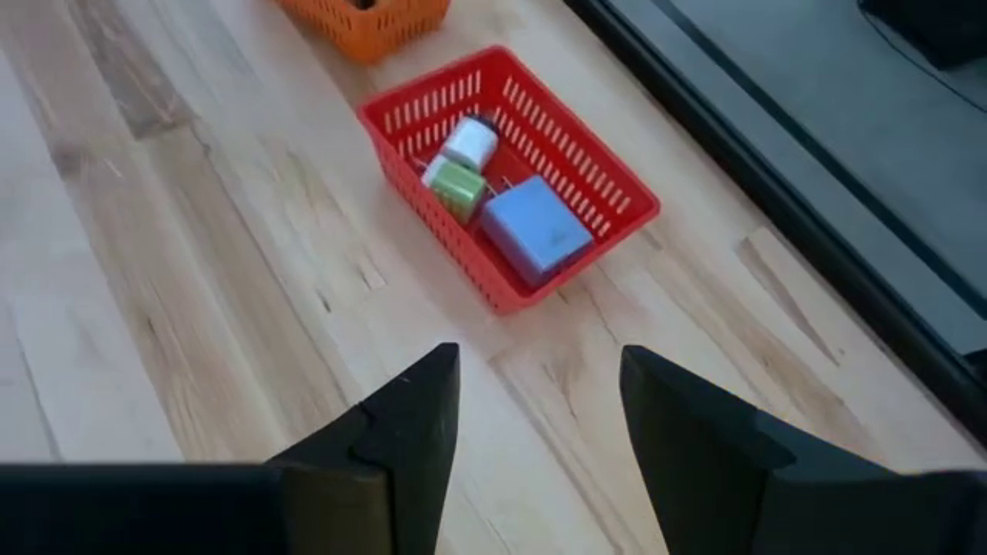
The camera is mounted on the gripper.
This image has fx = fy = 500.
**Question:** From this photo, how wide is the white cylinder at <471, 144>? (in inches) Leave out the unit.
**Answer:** 1.1

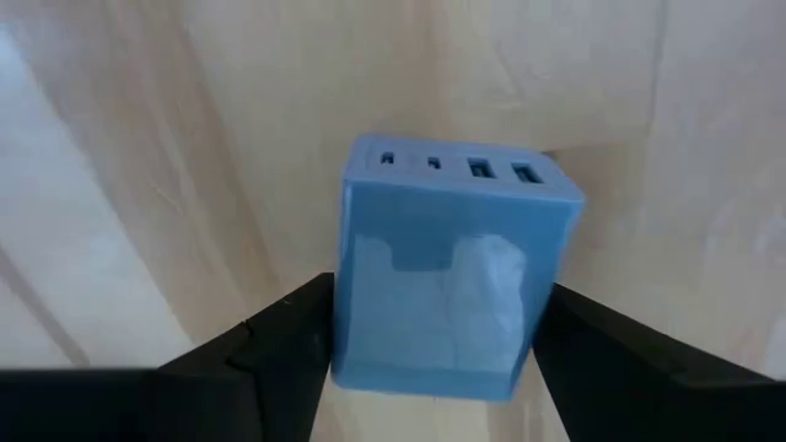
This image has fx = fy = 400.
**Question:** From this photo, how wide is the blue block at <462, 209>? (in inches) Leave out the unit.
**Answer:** 1.7

